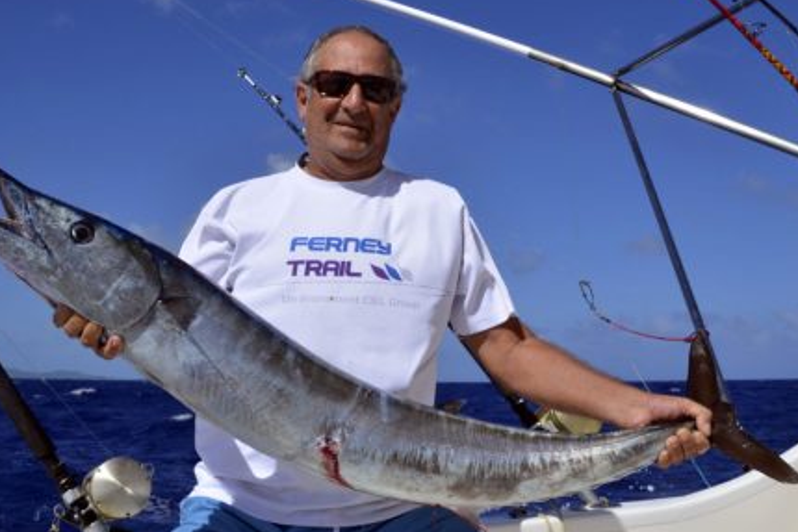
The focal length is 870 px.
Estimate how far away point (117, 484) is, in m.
2.94
